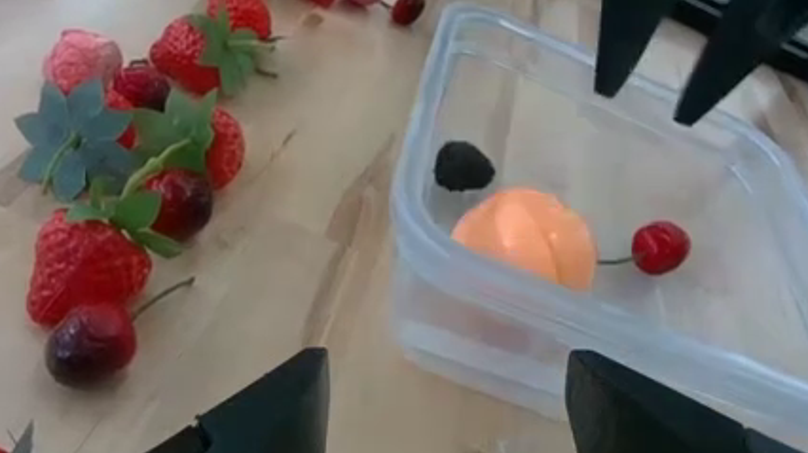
Sliding a ruler held flat across the picture from its bottom edge upward, which of the dark berry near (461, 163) or the red cherry near (661, 239) does the ruler reach first?
=> The red cherry
Seen from the camera, does reaching the red cherry near (661, 239) from its right put the hand between the dark berry and the red cherry near (661, 239)?
=> No
Suppose the dark berry is pushed on its left side, camera view. Does it slide toward the red cherry near (661, 239)?
=> Yes
Were the photo printed and hung upside down on a wall, which of the red cherry near (661, 239) or the dark berry would be seen nearer the floor?
=> The dark berry
